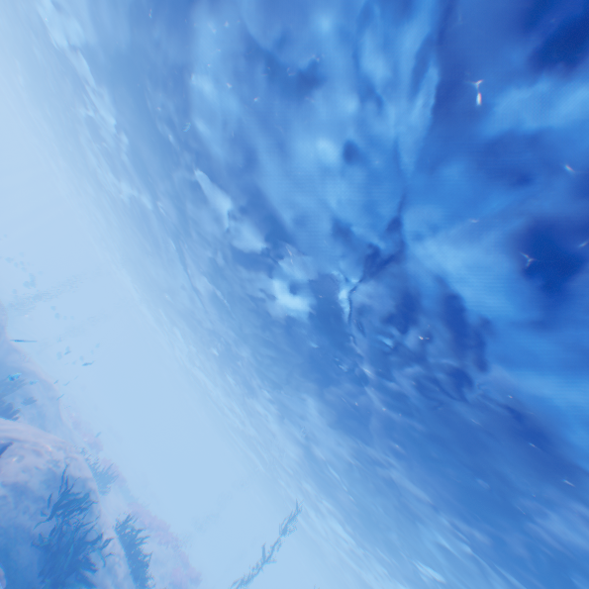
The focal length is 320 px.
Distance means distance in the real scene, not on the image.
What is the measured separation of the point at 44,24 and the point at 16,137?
237 ft

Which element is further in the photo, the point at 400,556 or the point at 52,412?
the point at 400,556

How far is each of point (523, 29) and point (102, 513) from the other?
59.6 feet

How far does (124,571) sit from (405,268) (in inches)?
584

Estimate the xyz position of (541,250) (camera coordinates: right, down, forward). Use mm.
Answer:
(4681, -831, 5979)

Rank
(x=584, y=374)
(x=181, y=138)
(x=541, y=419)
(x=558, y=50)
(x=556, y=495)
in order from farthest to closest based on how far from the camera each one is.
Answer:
(x=181, y=138), (x=556, y=495), (x=541, y=419), (x=584, y=374), (x=558, y=50)

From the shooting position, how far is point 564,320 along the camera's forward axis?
630cm

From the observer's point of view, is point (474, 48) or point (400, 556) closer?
point (474, 48)

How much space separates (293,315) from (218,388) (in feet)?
87.8

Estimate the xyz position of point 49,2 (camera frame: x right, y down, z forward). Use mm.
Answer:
(-14065, -16811, 17735)

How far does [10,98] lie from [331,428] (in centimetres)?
6723

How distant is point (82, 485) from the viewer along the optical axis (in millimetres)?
10962

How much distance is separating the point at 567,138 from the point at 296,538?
6108cm

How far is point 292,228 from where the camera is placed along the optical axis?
37.4ft

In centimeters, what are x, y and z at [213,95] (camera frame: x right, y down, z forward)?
(-286, -701, 1095)

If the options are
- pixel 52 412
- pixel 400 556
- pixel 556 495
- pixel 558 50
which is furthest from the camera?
pixel 400 556

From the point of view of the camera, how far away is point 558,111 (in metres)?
4.85

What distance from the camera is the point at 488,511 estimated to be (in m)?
11.2

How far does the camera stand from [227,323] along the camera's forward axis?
22698 mm

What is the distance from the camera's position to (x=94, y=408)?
45638 millimetres

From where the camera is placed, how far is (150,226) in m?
25.0

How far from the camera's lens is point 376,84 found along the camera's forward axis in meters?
6.66

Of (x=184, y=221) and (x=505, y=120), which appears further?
(x=184, y=221)
